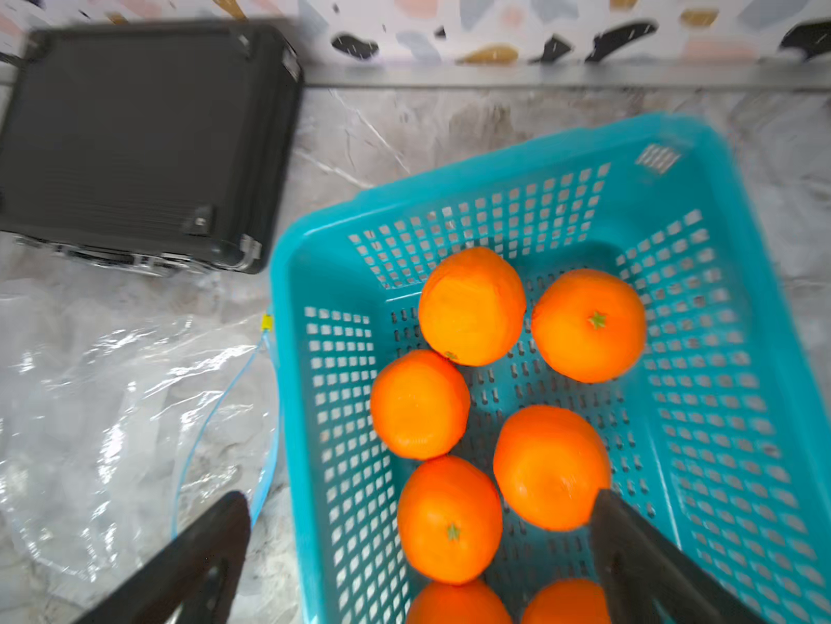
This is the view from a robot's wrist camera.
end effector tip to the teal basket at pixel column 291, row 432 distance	13.1 centimetres
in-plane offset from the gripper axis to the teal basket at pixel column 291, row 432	left by 7.6 centimetres, then down by 6.1 centimetres
